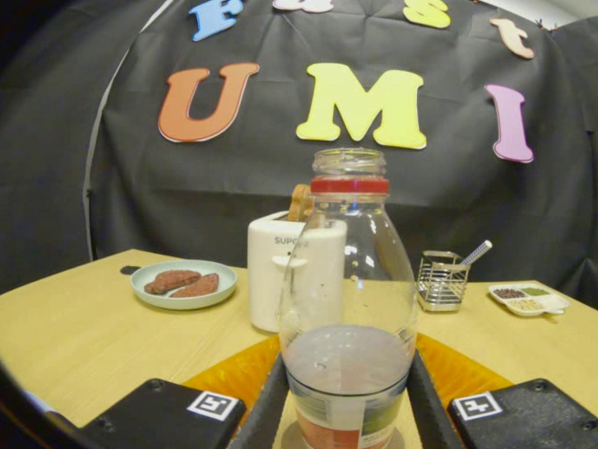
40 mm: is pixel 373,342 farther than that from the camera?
yep
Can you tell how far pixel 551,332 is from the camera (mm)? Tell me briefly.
241 mm, roughly.
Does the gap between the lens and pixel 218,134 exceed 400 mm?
yep
